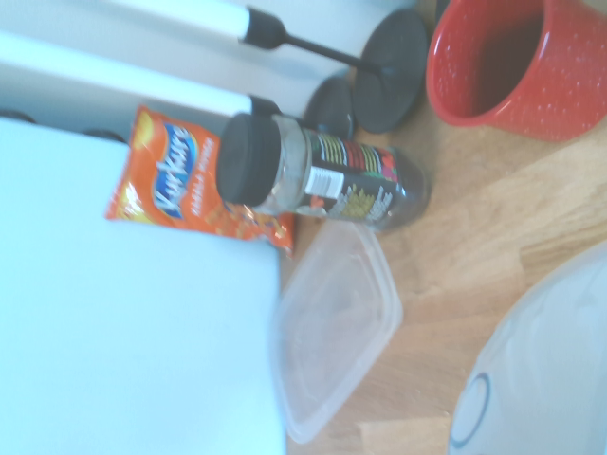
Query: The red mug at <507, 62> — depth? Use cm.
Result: I'd say 36.9 cm.
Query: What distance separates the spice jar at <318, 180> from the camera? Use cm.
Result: Depth: 39.7 cm.
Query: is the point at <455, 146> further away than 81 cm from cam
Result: no
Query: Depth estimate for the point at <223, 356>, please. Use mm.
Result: Around 600 mm.
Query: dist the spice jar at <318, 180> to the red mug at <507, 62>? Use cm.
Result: About 14.3 cm, straight-line.
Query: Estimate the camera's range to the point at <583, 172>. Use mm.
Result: Approximately 332 mm.
